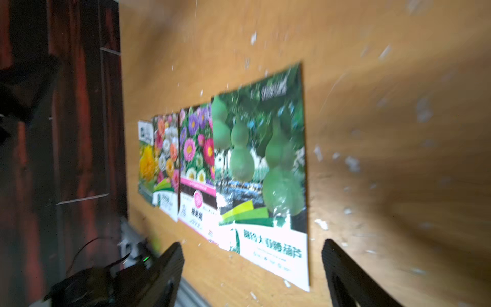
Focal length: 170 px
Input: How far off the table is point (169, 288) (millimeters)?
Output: 102
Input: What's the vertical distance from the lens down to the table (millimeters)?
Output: 136
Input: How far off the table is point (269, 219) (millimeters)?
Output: 0
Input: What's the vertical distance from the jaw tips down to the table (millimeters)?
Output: 67
